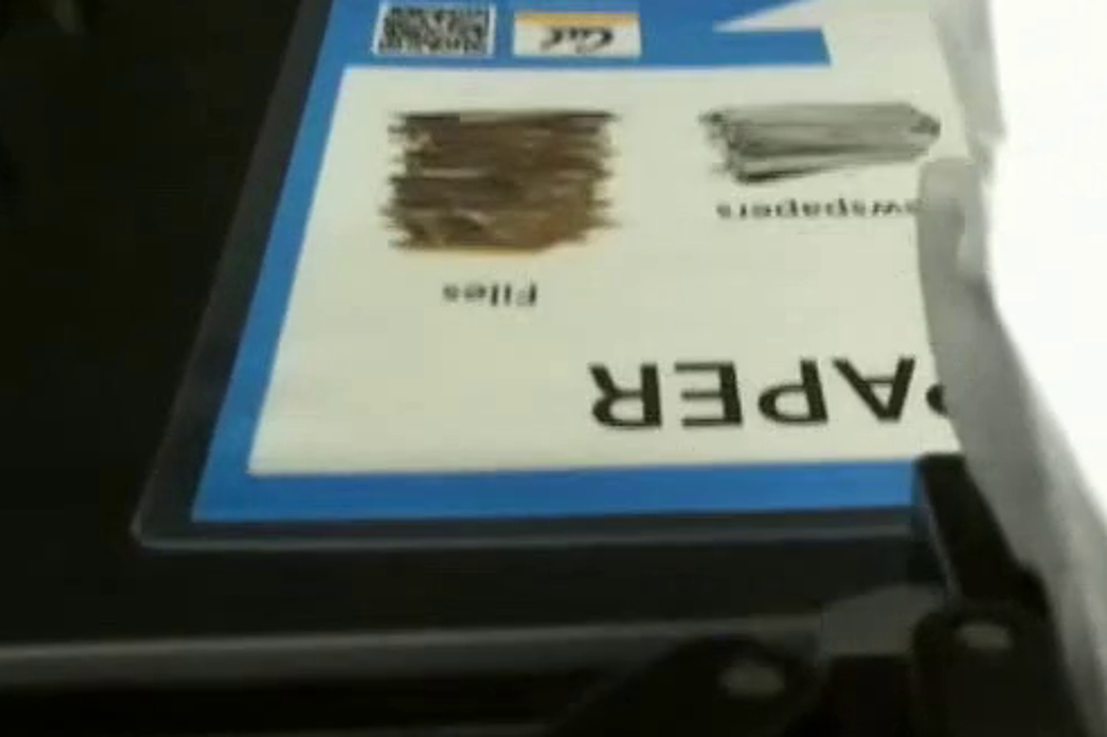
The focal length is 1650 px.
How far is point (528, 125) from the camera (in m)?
0.358
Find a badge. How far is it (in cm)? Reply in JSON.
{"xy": [578, 34], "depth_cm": 39.7}
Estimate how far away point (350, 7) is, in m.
0.409
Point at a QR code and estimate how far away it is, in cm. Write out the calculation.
Position in the image: (436, 25)
Edge pixels: (375, 30), (494, 30)
Apparent size = 494 - 375 = 119 px
True size ≈ 2.9 cm
Depth = focal length · true size / apparent size = 1650 · 2.9 / 119 = 40.2 cm
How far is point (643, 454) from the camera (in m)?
0.265
